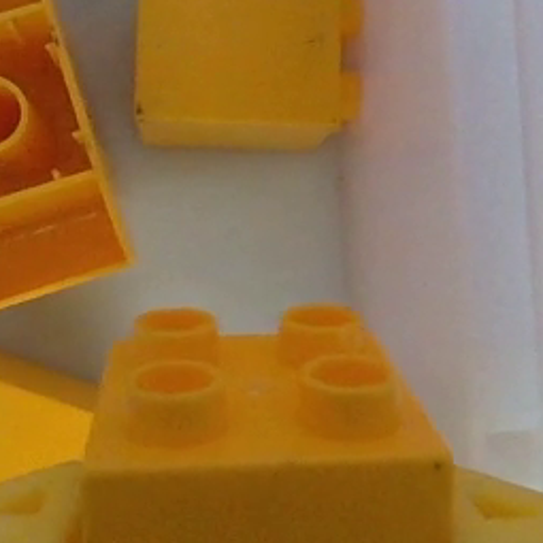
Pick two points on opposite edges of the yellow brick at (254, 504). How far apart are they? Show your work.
Actual span ≈ 3.1 cm
Endpoints: (84, 504), (450, 504)
Span in pixels = 450 - 84 = 366 px
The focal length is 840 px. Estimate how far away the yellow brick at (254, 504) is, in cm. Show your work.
Depth = focal length * actual span / span in pixels = 840 * 3.1 / 366 = 7.1 cm
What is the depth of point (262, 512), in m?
0.07
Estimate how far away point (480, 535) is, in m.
0.07
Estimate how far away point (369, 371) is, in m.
0.08
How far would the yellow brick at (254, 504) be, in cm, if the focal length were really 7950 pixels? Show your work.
Depth = focal length * actual span / span in pixels = 7950 * 3.1 / 366 = 67.3 cm
